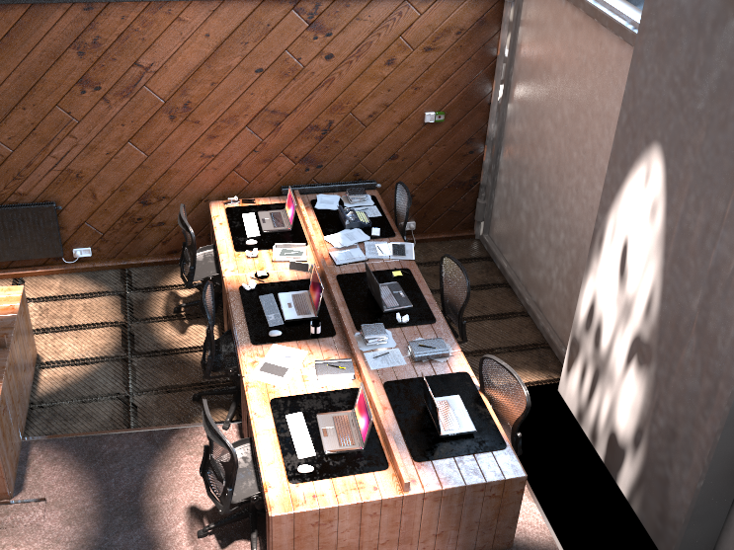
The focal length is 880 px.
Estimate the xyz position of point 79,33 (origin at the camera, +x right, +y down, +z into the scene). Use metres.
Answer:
(-2.52, -2.12, 7.71)

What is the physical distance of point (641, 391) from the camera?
620cm

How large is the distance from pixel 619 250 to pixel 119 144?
4.78 metres

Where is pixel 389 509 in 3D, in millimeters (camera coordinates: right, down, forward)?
(149, 1528, 5719)

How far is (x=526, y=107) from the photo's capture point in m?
8.47

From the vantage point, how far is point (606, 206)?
254 inches

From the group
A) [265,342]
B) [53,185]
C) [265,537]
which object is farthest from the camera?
[53,185]

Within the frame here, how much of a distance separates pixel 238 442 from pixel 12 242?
12.2 feet

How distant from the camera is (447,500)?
5.81m

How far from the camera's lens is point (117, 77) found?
7997 mm

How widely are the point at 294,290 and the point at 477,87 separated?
9.93 ft

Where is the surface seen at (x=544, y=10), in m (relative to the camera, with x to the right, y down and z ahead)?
(1.60, -2.39, 7.88)

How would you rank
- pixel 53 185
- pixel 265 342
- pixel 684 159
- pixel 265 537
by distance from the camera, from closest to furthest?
pixel 684 159, pixel 265 537, pixel 265 342, pixel 53 185

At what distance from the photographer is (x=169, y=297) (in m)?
8.66

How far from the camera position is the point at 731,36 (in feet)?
16.1

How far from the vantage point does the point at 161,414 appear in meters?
7.26

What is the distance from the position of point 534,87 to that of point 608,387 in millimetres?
3059

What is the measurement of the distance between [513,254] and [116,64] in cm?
431

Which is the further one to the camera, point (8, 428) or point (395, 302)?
point (395, 302)

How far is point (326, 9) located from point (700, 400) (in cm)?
485

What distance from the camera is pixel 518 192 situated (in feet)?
29.0

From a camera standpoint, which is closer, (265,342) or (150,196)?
(265,342)

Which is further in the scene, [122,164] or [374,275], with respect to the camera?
[122,164]
